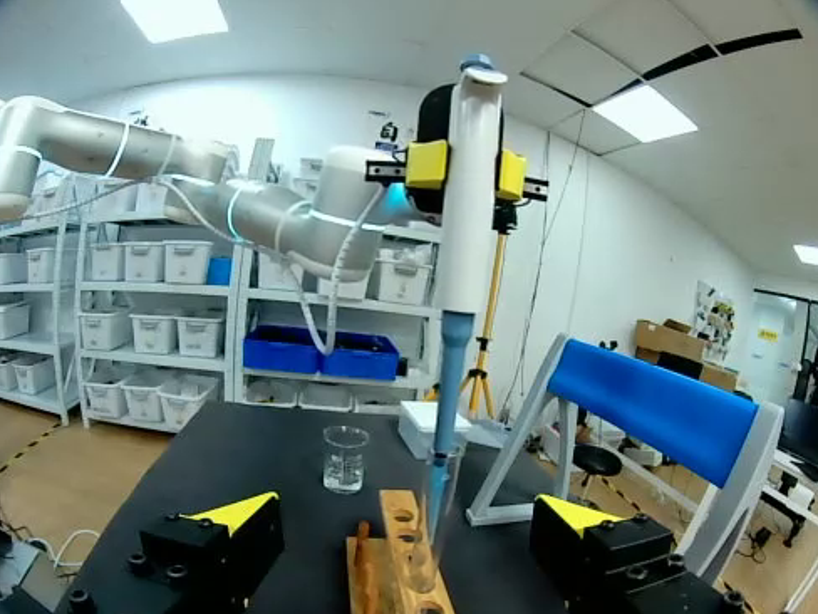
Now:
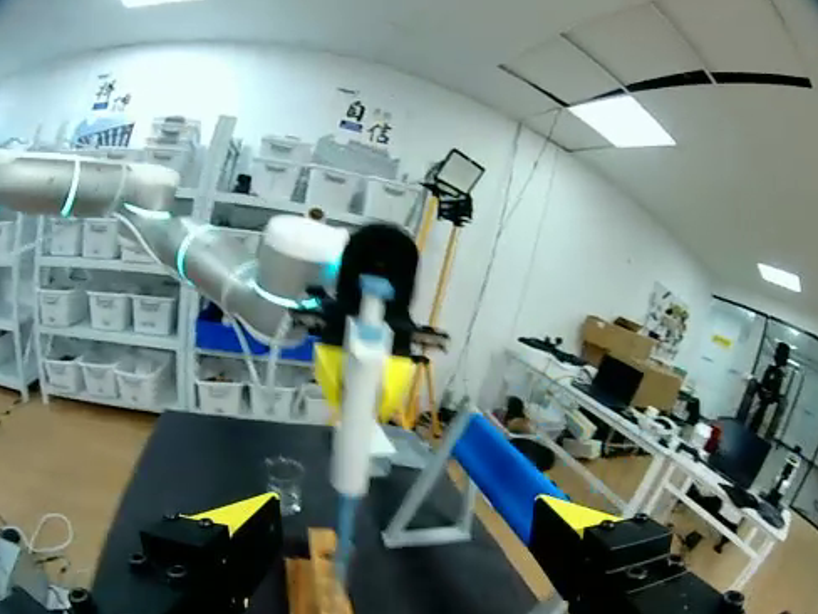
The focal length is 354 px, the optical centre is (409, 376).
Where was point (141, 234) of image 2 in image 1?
[189, 199]
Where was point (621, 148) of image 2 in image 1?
[647, 143]
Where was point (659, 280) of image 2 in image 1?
[702, 279]
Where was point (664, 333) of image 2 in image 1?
[713, 332]
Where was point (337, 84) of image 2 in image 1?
[368, 108]
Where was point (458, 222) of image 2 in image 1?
[503, 230]
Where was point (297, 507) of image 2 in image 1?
[357, 486]
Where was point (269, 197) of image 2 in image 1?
hidden
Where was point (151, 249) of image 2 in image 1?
[199, 212]
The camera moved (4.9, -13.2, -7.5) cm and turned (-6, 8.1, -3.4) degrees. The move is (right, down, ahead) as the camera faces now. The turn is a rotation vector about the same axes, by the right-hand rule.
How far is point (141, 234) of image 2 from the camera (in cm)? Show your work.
Match in image 1: (189, 199)
Lens distortion: too large to triangulate
Depth by eye ≈ 45.5 cm
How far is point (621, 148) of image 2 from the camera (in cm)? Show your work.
Match in image 1: (647, 143)
Lens distortion: too large to triangulate
Depth by eye ≈ 202.6 cm
